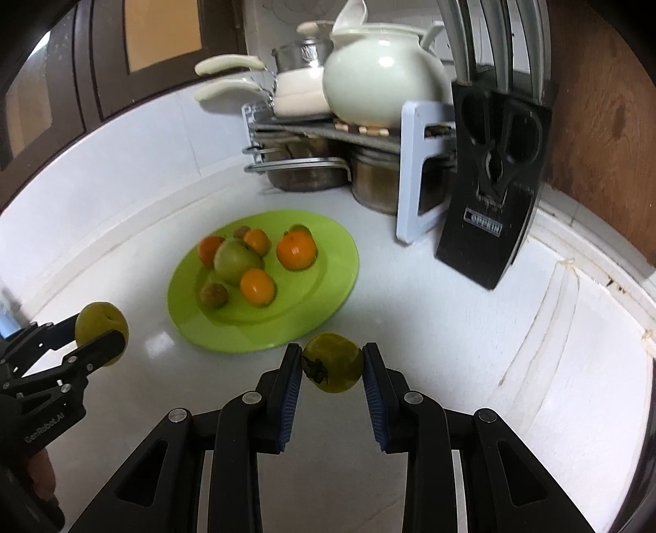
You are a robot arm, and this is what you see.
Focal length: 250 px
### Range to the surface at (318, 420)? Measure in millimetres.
about 167 mm

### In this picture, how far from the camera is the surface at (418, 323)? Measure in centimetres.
about 21.9 cm

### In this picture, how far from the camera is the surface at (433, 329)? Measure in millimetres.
about 214 mm

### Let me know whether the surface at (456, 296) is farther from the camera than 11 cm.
yes

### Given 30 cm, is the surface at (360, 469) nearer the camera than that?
yes

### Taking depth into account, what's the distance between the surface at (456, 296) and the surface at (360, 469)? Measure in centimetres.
about 18.6 cm

